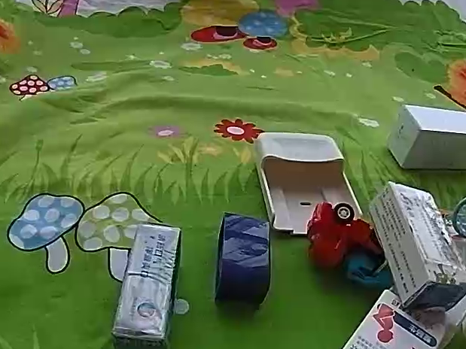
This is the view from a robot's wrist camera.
**What distance separates the dark blue small box located at (x=243, y=259) from the object located at (x=149, y=292) in cm? Round it. Return JSON.**
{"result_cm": 6}

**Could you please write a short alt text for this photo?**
Small boxes, a red toy and other little items lie on a bright cloth with a cartoon print.

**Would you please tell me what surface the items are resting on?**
They are resting on a green cloth printed with cartoon mushrooms, flowers and grass.

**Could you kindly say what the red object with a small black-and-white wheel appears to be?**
A toy vehicle

**So how long's the dark blue small box located at (x=243, y=259) in cm? Round it. Return JSON.**
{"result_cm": 5}

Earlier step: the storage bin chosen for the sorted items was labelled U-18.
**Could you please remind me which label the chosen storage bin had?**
U-18

**What gripper opening do I need for the dark blue small box located at (x=243, y=259) in cm? Round it. Return JSON.**
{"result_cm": 3}

**From the camera, how far is the object located at (x=149, y=292) in cm? Round it. Return JSON.**
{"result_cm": 22}

